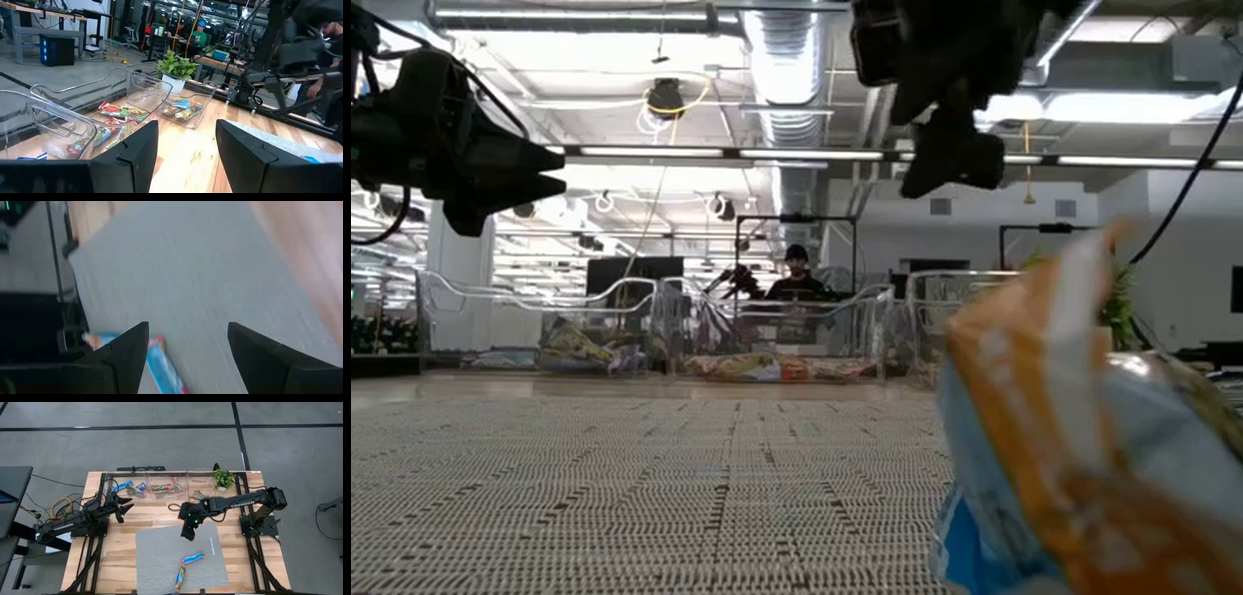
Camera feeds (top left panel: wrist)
**How far past the fingertips, in the pointing direction, is the bins at (x=177, y=104)? Reply in plain English.**
Close to 40.2 cm.

